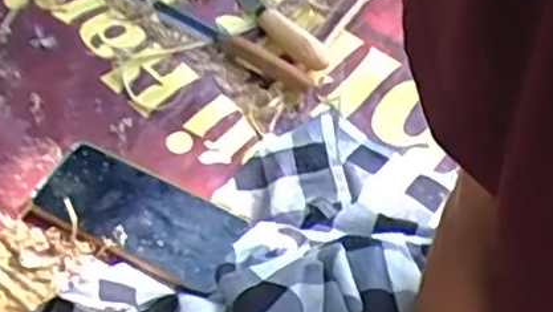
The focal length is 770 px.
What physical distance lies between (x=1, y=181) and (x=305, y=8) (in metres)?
0.340

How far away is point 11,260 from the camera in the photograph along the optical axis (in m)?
0.599

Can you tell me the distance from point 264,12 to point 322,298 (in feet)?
1.418

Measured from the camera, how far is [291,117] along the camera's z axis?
2.322ft

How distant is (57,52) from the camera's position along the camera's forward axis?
73.6 centimetres

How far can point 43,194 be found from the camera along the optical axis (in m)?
0.627

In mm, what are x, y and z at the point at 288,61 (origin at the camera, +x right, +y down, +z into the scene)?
(12, -92, 748)

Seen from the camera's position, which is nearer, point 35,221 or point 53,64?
point 35,221

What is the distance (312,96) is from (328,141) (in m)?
0.083

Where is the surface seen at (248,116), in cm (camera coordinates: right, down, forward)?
(-2.6, -3.7, 70.7)

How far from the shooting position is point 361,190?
64.2 cm

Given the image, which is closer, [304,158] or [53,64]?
[304,158]

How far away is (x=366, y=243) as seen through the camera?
43.6cm

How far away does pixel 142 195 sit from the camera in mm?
632

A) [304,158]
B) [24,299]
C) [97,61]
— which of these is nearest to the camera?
[24,299]

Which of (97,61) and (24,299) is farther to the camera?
(97,61)

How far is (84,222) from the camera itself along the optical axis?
60.6 centimetres

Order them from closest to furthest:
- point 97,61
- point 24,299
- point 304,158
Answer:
point 24,299, point 304,158, point 97,61

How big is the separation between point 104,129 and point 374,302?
0.362m

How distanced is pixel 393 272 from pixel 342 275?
0.034 meters

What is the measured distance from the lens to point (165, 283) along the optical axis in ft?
1.942

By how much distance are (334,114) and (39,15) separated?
1.043ft

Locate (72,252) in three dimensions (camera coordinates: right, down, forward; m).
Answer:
(-0.159, 0.075, 0.602)
